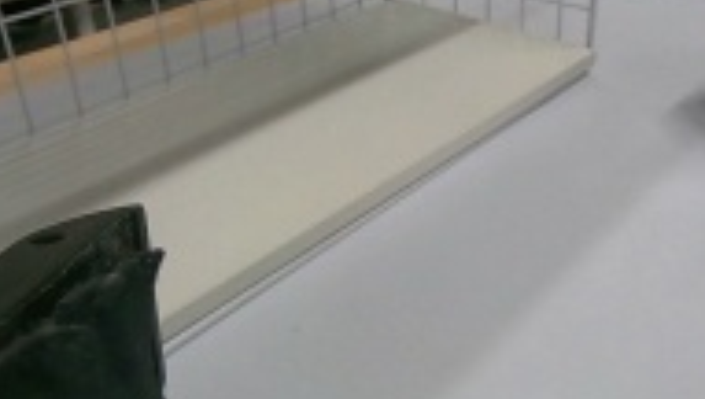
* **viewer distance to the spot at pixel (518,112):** 0.415 metres
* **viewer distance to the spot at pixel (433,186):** 0.369 metres
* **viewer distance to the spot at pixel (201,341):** 0.289 metres
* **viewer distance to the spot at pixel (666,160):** 0.378 metres
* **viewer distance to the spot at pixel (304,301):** 0.305 metres
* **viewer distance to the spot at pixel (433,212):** 0.349 metres
